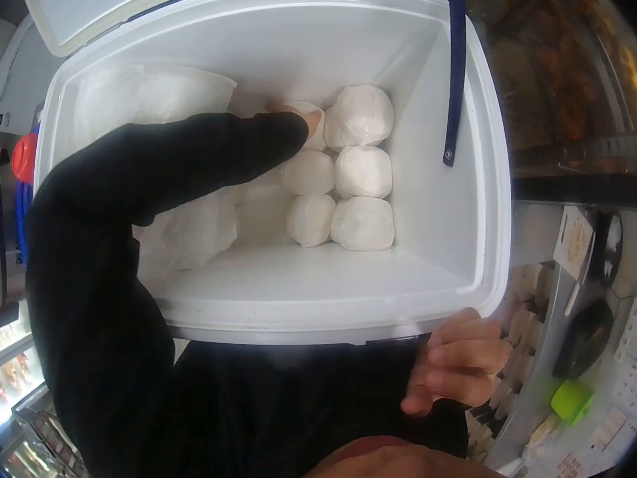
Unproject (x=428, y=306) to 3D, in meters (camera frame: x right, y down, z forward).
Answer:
(0.086, 0.052, 0.176)

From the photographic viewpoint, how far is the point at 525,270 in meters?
1.037

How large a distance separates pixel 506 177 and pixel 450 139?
0.065m

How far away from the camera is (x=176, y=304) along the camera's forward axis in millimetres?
178

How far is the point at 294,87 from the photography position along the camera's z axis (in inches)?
12.90

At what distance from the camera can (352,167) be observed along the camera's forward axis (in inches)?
13.62

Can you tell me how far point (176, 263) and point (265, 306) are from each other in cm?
13.4

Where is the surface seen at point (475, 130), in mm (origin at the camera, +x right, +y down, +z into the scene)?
(138, -93, 173)

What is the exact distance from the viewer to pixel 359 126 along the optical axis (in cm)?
31.2

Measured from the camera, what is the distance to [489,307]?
17.2cm

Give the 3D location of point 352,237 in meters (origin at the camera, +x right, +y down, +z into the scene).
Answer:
(0.047, -0.002, 0.339)

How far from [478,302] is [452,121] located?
0.160 metres

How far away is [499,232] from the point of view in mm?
168

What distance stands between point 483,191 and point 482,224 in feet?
0.090

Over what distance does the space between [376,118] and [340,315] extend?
262 millimetres

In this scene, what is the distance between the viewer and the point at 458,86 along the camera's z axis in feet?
0.542

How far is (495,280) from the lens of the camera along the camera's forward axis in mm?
173
